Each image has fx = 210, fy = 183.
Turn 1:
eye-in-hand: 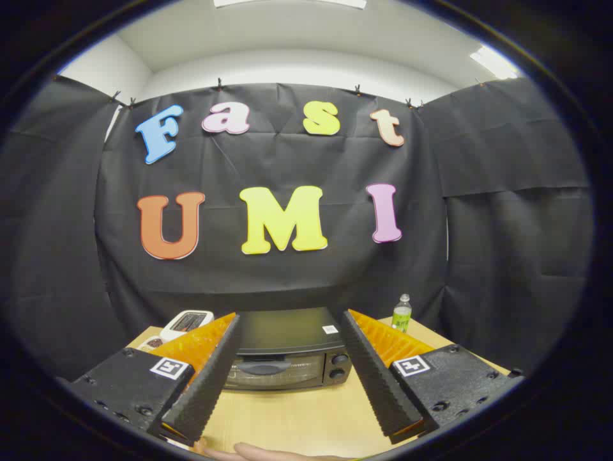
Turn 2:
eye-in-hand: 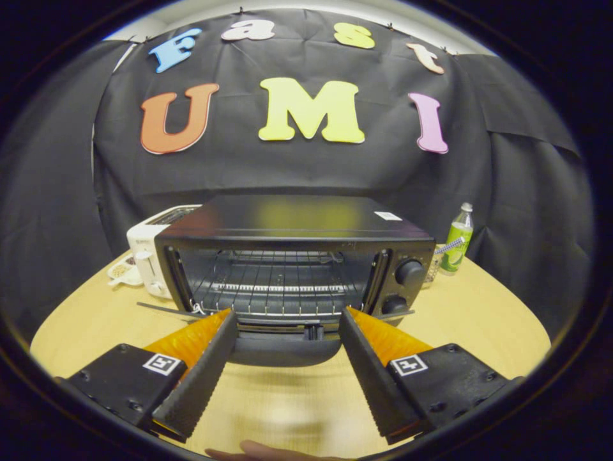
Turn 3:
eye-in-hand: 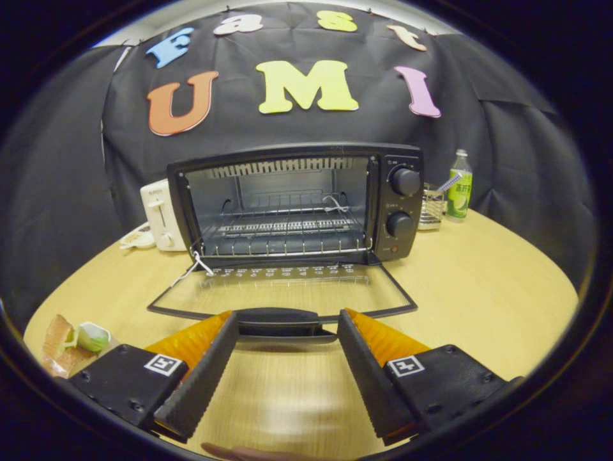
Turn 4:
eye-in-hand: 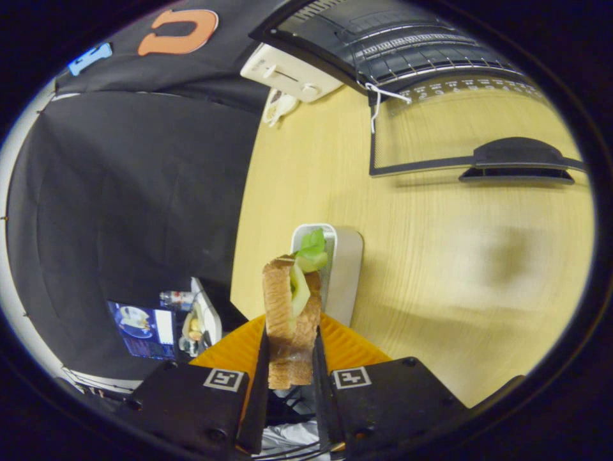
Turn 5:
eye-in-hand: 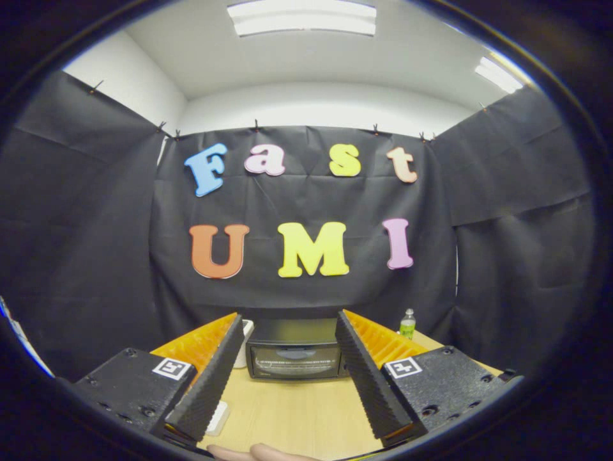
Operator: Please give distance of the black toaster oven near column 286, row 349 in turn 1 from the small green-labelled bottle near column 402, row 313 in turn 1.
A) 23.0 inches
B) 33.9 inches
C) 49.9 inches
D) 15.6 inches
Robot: D
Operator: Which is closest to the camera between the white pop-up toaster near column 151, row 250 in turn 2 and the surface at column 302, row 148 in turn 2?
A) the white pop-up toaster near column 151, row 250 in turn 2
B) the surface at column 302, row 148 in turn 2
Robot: A
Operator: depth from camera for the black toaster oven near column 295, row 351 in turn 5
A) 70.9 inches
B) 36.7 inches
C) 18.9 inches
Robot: C
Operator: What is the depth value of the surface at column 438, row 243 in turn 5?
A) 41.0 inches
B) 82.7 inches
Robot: A
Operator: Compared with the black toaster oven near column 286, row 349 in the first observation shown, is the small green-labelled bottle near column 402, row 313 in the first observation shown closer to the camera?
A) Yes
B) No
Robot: B
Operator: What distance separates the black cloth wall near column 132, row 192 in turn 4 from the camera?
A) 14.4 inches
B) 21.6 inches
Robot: B
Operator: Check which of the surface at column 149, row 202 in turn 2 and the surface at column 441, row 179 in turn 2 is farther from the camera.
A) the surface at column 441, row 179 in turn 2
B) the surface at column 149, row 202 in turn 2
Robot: A
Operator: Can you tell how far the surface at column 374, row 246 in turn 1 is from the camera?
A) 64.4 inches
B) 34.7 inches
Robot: B
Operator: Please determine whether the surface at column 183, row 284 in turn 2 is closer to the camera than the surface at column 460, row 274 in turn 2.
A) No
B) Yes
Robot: B
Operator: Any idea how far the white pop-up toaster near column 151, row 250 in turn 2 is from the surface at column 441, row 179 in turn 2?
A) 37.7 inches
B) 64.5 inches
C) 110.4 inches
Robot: A
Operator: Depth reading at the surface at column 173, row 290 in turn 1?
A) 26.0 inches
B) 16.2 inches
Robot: A
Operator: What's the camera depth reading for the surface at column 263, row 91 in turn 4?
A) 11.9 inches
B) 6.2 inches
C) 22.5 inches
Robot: C
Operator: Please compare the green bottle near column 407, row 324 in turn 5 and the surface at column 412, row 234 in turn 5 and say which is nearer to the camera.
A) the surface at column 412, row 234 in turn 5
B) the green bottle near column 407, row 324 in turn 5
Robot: B
